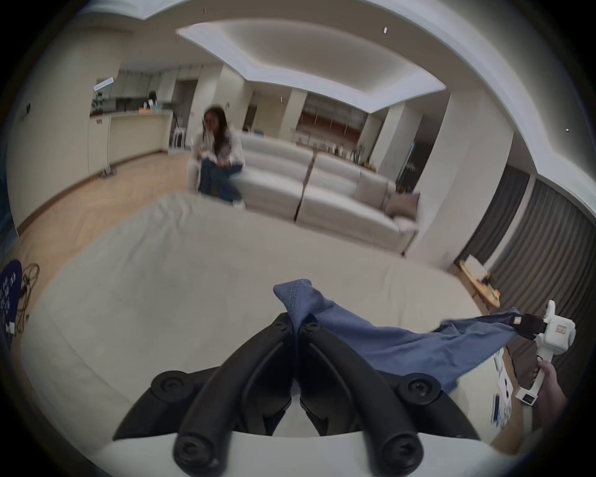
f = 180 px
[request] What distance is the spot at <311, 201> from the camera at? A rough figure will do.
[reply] around 169 cm
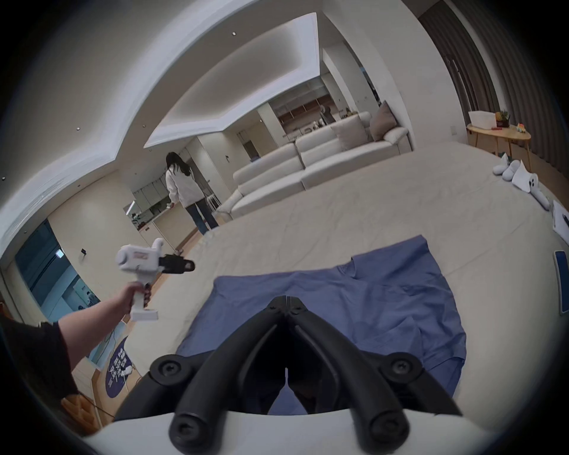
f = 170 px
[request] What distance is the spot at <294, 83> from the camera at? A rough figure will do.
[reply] around 391 cm
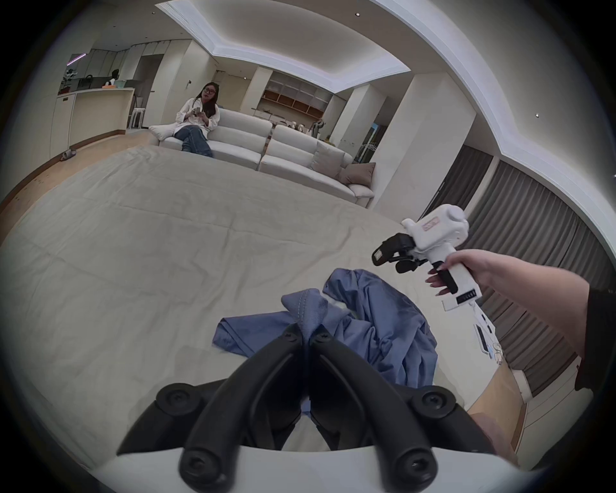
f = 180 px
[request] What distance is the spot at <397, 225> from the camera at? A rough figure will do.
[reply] around 123 cm
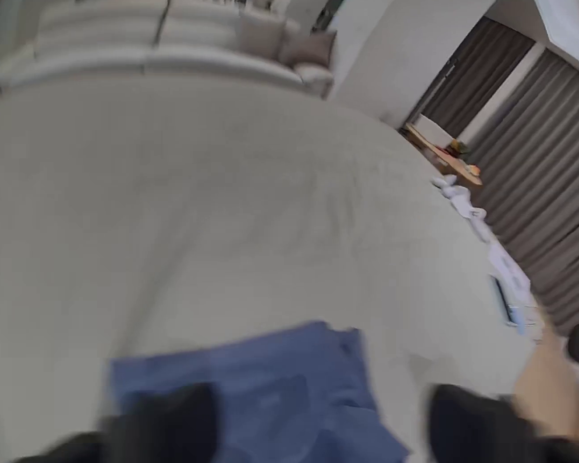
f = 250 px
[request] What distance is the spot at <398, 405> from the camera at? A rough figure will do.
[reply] around 24 cm
